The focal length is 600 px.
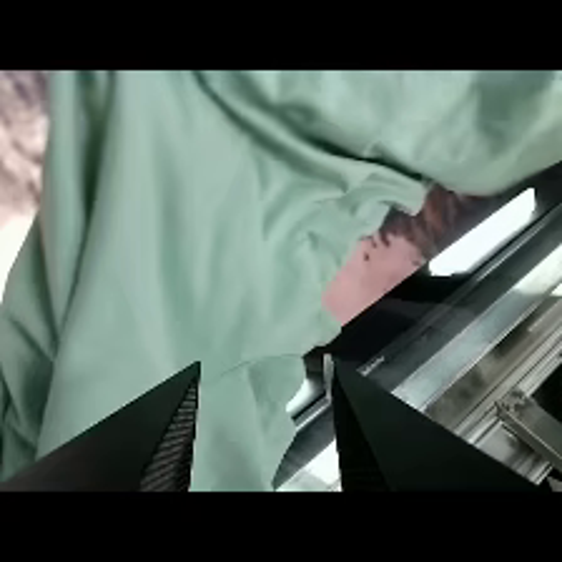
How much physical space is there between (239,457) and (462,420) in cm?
26.0

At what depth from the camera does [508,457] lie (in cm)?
61.9

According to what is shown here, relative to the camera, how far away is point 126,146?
309mm

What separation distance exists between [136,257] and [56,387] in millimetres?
83

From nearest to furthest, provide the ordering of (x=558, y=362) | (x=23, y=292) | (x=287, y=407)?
(x=23, y=292) < (x=287, y=407) < (x=558, y=362)

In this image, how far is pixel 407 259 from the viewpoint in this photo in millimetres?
479

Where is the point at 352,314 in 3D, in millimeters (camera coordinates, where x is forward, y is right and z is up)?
(454, 68, -18)

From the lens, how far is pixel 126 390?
0.349m

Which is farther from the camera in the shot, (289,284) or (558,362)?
(558,362)

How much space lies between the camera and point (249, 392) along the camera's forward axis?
40.2cm

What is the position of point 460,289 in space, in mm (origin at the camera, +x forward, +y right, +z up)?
(533, 176, 1)

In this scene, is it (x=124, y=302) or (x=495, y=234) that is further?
(x=495, y=234)

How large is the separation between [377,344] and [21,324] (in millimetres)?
277

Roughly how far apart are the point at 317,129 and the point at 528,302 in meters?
0.334

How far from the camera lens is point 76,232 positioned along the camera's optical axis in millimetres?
309

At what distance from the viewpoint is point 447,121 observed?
1.519ft

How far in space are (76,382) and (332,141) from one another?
0.224m

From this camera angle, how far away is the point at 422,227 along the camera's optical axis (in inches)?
18.96

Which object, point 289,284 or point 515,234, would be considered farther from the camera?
point 515,234

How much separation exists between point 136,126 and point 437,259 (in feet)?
0.960

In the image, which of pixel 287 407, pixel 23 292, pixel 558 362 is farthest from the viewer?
pixel 558 362

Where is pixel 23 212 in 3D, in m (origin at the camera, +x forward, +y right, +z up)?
(0.298, -0.118, 0.039)

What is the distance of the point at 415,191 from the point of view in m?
0.457
